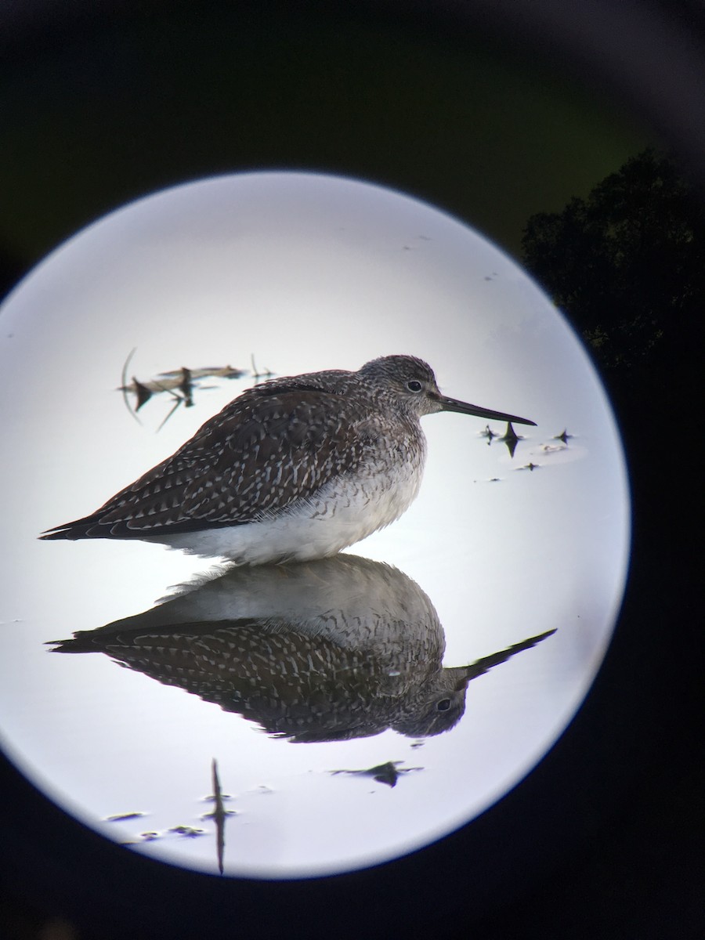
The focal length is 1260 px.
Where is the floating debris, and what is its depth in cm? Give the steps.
Pixel: (175, 385)
Edges: (119, 391), (272, 372)
Size in pixels = √((272 - 119)² + (391 - 372)²) = 154 px
Actual size ≈ 9.0 cm
Distance = focal length × actual size / size in pixels = 1260 × 9.0 / 154 = 73.6 cm
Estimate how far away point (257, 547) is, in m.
0.75
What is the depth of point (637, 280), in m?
0.62
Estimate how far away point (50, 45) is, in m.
0.56
